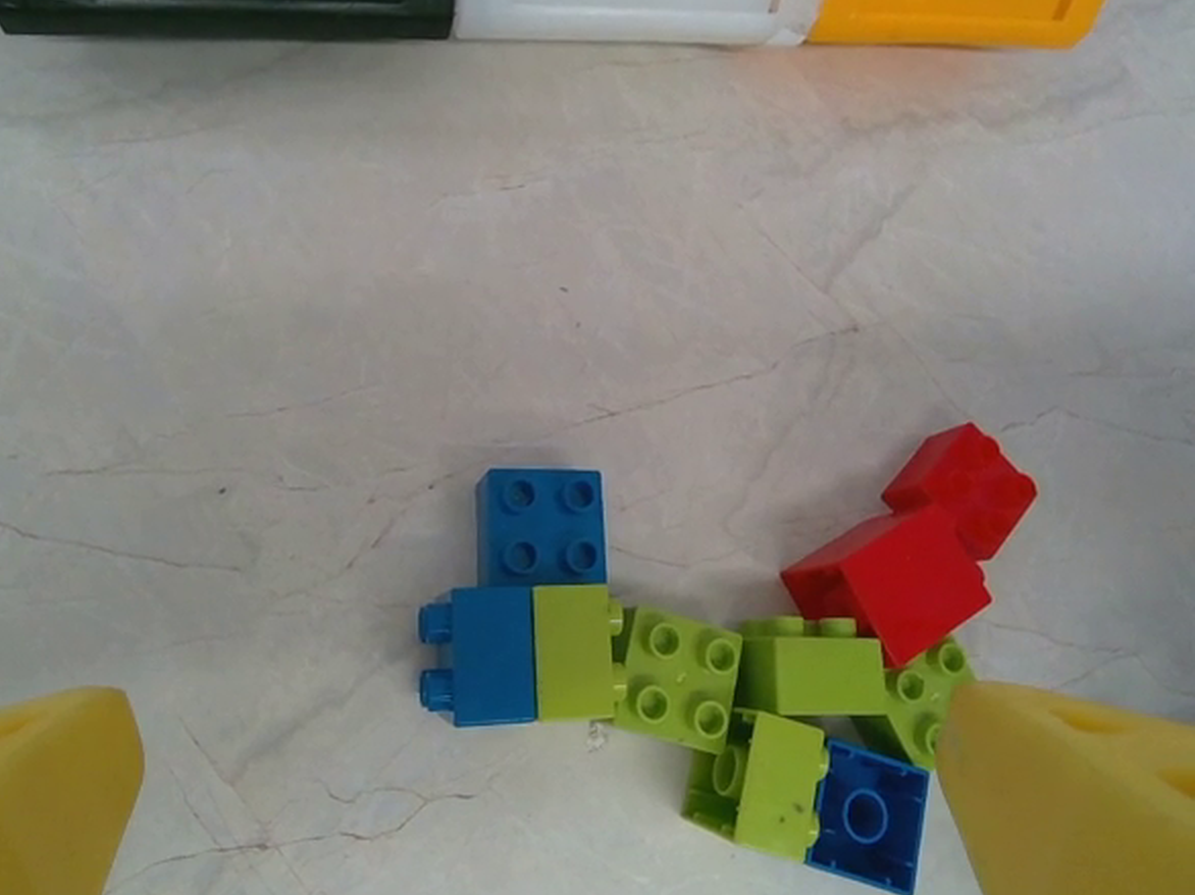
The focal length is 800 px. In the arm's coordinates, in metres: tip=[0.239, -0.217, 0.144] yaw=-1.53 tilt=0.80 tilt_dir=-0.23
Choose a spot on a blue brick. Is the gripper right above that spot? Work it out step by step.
Blue brick: at (539, 514)
Going straight down, the gripper lands at: (415, 707)
Offset right in the picture: about 0.030 m
Offset up in the picture: about 0.048 m
Picture right, in the arm's axes = (cos(yaw), sin(yaw)) = (cos(-1.53), sin(-1.53)) = (0.041, -0.999)
Picture up, in the arm's axes = (-sin(yaw), cos(yaw)) = (0.999, 0.041)
Move = offset right * picture right + offset up * picture up = 0.030 * (0.041, -0.999) + 0.048 * (0.999, 0.041) = (0.049, -0.028) m
Goal = tip + move = (0.239, -0.217) + (0.049, -0.028) = (0.288, -0.245) m
Distance to move = sqrt(0.049^2 + (-0.028)^2) = 0.056 m
Lined up (within 0.02 m)? 0.056 >= 0.02, so no
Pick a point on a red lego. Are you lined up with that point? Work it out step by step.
Red lego: at (957, 474)
Going straight down, the gripper lands at: (415, 707)
Offset right in the picture: about 0.161 m
Offset up in the picture: about 0.064 m
Picture right, in the arm's axes = (cos(yaw), sin(yaw)) = (cos(-1.53), sin(-1.53)) = (0.041, -0.999)
Picture up, in the arm's axes = (-sin(yaw), cos(yaw)) = (0.999, 0.041)
Move = offset right * picture right + offset up * picture up = 0.161 * (0.041, -0.999) + 0.064 * (0.999, 0.041) = (0.071, -0.158) m
Goal = tip + move = (0.239, -0.217) + (0.071, -0.158) = (0.310, -0.375) m
Distance to move = sqrt(0.071^2 + (-0.158)^2) = 0.173 m
Lined up (within 0.02 m)? 0.173 >= 0.02, so no
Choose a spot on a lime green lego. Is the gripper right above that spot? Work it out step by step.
Lime green lego: at (576, 616)
Going straight down, the gripper lands at: (415, 707)
Offset right in the picture: about 0.036 m
Offset up in the picture: about 0.021 m
Picture right, in the arm's axes = (cos(yaw), sin(yaw)) = (cos(-1.53), sin(-1.53)) = (0.041, -0.999)
Picture up, in the arm's axes = (-sin(yaw), cos(yaw)) = (0.999, 0.041)
Move = offset right * picture right + offset up * picture up = 0.036 * (0.041, -0.999) + 0.021 * (0.999, 0.041) = (0.022, -0.035) m
Goal = tip + move = (0.239, -0.217) + (0.022, -0.035) = (0.261, -0.252) m
Distance to move = sqrt(0.022^2 + (-0.035)^2) = 0.041 m
Lined up (within 0.02 m)? 0.041 >= 0.02, so no
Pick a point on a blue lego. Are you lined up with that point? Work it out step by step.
Blue lego: at (871, 800)
Going straight down, the gripper lands at: (415, 707)
Offset right in the picture: about 0.120 m
Offset up in the picture: about -0.026 m
Picture right, in the arm's axes = (cos(yaw), sin(yaw)) = (cos(-1.53), sin(-1.53)) = (0.041, -0.999)
Picture up, in the arm's axes = (-sin(yaw), cos(yaw)) = (0.999, 0.041)
Move = offset right * picture right + offset up * picture up = 0.120 * (0.041, -0.999) + (-0.026) * (0.999, 0.041) = (-0.021, -0.121) m
Goal = tip + move = (0.239, -0.217) + (-0.021, -0.121) = (0.218, -0.338) m
Distance to move = sqrt((-0.021)^2 + (-0.121)^2) = 0.123 m
Lined up (within 0.02 m)? 0.123 >= 0.02, so no
